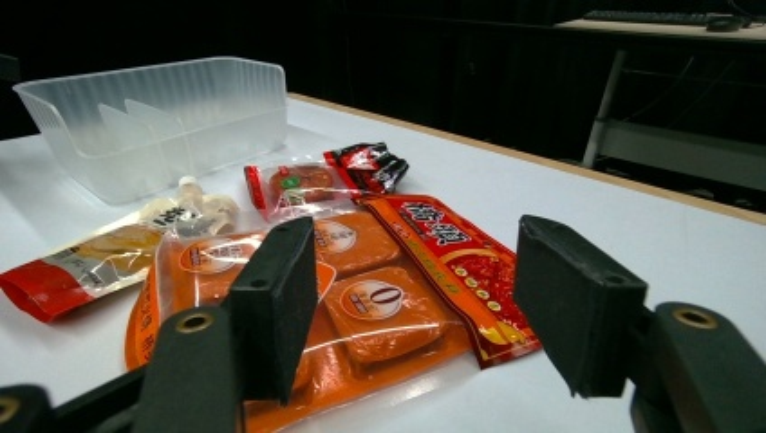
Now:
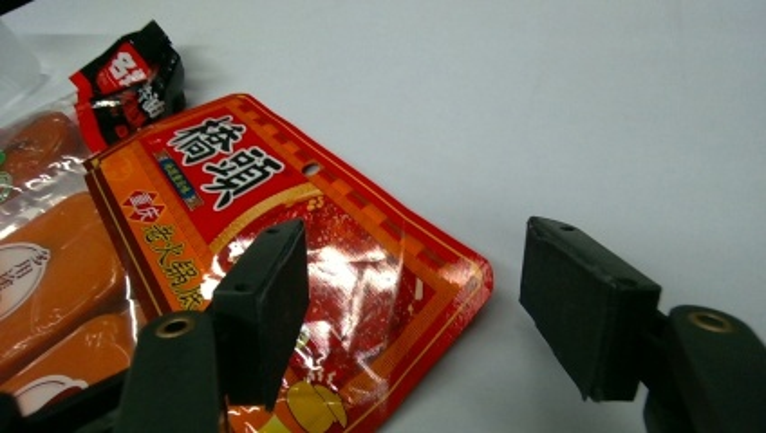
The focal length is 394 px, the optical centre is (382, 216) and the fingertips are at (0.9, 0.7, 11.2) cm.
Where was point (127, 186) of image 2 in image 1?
[389, 218]
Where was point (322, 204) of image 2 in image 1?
[498, 260]
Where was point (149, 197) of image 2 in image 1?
[401, 227]
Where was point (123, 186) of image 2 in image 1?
[387, 217]
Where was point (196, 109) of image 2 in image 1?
[411, 195]
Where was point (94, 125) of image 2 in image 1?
[349, 181]
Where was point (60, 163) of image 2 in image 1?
[333, 194]
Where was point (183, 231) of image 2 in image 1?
[423, 248]
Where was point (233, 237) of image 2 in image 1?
[451, 259]
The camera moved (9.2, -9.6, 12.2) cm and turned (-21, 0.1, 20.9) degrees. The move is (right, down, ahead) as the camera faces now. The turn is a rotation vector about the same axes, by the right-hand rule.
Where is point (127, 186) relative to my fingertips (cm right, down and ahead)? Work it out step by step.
In image 1: (389, 218)
Lens distortion: small
Without the rotation = (389, 218) rotated by (21, -0.1, -20.9) degrees = (361, 68)
Disparity in x = 361 - 127 = 234 px
Pixels from centre = 361 - 382 = -21 px
Depth = (focal length * move right - pixels from centre * move ahead) / disparity = (394 * 9.2 - (-21) * 12.2) / 234 = (3624.8 - (-256.2)) / 234 = 3881 / 234 = 16.6 cm
Right of the camera = (x - centre x) * depth / focal length = (127 - 382) * 16.6 / 394 = -10.7 cm
Down from the camera = (y - centre y) * depth / focal length = (186 - 216) * 16.6 / 394 = -1.3 cm
From the fingertips = (right, down, depth) - fingertips = (-10.7, -1.3, 16.6) - (0.9, 0.7, 11.2) = (-11.6, -2.0, 5.4) cm
Between the fingers? no
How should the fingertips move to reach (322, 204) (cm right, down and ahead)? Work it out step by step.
In image 1: (498, 260)
Lens distortion: small
Without the rotation = (498, 260) rotated by (21, -0.1, -20.9) degrees = (484, 69)
Disparity in x = 484 - 322 = 162 px
Pixels from centre = 484 - 382 = 102 px
Depth = (focal length * move right - pixels from centre * move ahead) / disparity = (394 * 9.2 - 102 * 12.2) / 162 = (3624.8 - 1244.4) / 162 = 2380.4 / 162 = 14.7 cm
Right of the camera = (x - centre x) * depth / focal length = (322 - 382) * 14.7 / 394 = -2.2 cm
Down from the camera = (y - centre y) * depth / focal length = (204 - 216) * 14.7 / 394 = -0.4 cm
From the fingertips = (right, down, depth) - fingertips = (-2.2, -0.4, 14.7) - (0.9, 0.7, 11.2) = (-3.1, -1.1, 3.5) cm
Between the fingers? no
